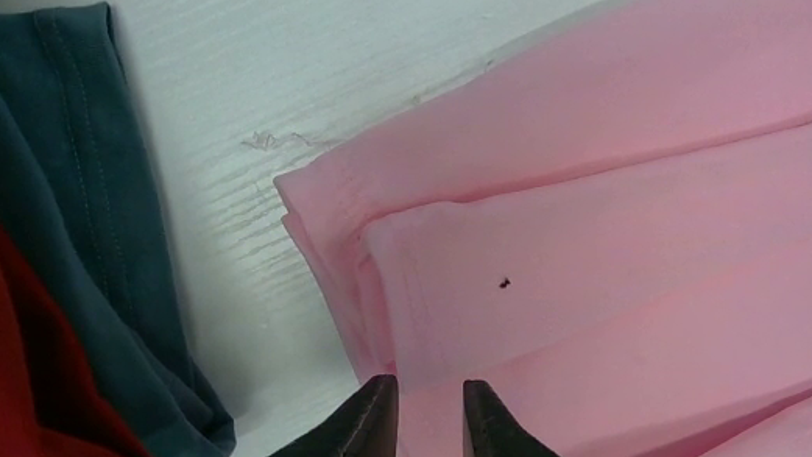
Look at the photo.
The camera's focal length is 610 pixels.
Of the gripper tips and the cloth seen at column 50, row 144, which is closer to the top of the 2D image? the cloth seen at column 50, row 144
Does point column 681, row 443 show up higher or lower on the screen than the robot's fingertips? lower
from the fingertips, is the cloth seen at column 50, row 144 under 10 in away yes
